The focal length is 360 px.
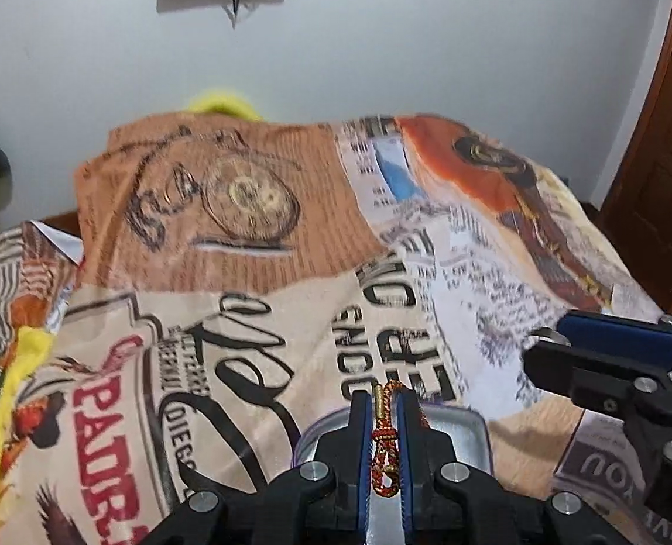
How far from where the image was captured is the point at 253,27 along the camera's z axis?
3.124ft

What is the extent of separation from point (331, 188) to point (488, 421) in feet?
1.314

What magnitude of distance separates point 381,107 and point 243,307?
118.0 centimetres

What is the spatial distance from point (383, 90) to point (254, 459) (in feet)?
4.301

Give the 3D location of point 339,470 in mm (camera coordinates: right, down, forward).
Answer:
(0, 48, 79)

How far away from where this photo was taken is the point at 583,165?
5.355ft

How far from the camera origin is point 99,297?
1.014 feet

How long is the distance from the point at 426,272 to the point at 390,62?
1140 millimetres

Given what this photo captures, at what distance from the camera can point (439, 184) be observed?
547 mm

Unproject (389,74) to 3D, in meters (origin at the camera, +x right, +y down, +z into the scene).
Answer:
(0.169, -0.730, 1.166)

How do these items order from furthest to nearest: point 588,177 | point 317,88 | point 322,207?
point 588,177 > point 317,88 > point 322,207

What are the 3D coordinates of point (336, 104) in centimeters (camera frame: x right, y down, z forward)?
(-1.3, -60.9, 121.0)

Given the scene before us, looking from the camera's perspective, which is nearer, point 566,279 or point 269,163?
point 566,279

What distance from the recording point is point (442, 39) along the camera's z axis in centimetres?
110.0

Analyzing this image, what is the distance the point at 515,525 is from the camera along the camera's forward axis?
0.051m

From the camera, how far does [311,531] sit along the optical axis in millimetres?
62

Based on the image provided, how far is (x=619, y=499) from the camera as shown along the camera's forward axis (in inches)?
4.49

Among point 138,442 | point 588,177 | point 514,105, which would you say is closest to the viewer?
point 138,442

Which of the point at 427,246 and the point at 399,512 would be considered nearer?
the point at 399,512

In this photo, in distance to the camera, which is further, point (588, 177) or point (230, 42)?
point (588, 177)

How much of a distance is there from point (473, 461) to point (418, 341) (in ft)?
0.326

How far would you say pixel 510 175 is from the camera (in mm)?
540

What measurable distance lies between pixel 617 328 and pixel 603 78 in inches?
78.02
